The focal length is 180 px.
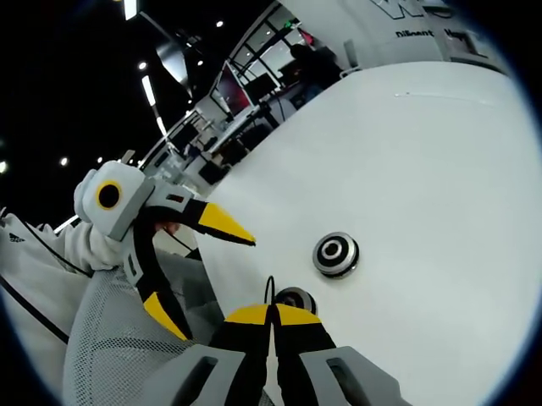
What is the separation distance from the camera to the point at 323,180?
10.21 inches

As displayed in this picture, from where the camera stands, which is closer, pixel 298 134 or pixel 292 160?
pixel 292 160

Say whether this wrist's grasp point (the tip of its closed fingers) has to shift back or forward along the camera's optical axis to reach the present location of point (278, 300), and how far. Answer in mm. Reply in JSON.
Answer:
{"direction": "forward", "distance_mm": 27}

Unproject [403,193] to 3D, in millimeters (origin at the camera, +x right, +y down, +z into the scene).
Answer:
(143, -25, 158)

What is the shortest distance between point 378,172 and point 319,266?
147 mm

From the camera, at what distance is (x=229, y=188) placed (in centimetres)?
49.8

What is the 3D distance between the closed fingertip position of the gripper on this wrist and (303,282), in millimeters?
54

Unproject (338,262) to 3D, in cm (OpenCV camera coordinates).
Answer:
(5.6, 4.0, 14.3)

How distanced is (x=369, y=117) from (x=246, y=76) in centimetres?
466.5

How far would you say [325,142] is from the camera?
33.6 centimetres

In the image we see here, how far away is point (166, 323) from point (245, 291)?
12.0 cm

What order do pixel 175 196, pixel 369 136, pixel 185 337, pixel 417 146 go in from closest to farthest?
1. pixel 185 337
2. pixel 175 196
3. pixel 417 146
4. pixel 369 136

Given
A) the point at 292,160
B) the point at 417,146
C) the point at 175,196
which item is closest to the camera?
the point at 175,196

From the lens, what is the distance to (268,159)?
462 millimetres

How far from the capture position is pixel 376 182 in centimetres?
19.3

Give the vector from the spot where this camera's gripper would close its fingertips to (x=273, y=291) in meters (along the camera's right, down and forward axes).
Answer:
(-0.003, 0.020, 0.056)

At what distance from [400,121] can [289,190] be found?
0.828 ft

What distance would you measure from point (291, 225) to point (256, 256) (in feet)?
0.214

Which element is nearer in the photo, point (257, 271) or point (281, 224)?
point (257, 271)

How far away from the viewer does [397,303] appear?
0.103 m

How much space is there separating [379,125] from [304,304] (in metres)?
0.324

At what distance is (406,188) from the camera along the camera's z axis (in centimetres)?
15.8

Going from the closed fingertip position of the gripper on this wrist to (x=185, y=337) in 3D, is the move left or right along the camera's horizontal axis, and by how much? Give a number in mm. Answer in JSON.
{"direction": "left", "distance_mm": 69}

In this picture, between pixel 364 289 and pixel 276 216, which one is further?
pixel 276 216

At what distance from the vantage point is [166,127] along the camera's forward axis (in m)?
4.322

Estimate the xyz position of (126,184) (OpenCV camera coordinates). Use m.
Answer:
(-0.140, -0.030, 0.127)

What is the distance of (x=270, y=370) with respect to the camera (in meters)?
0.122
